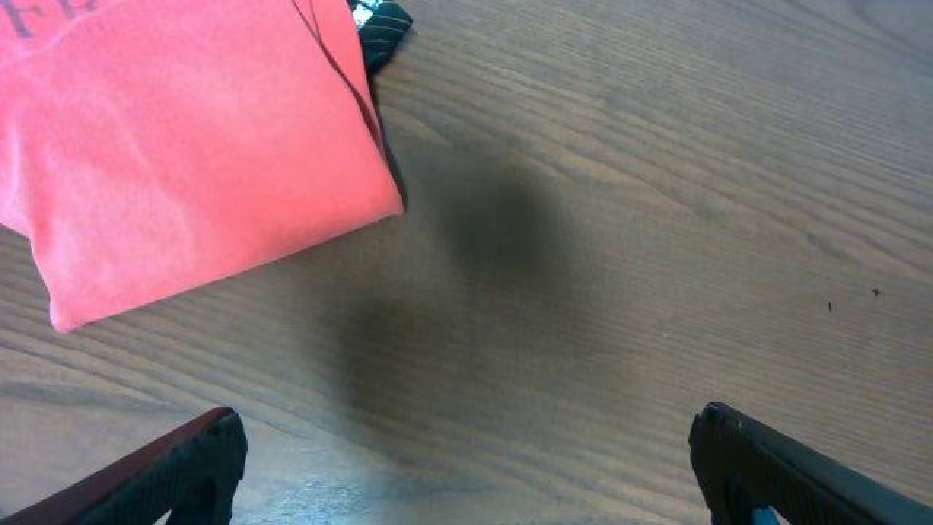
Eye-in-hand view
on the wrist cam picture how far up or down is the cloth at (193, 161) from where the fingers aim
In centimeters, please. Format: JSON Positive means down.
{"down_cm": -2.0}
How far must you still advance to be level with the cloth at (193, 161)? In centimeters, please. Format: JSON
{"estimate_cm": 14.1}
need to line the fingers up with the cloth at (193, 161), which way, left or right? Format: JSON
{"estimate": "left"}
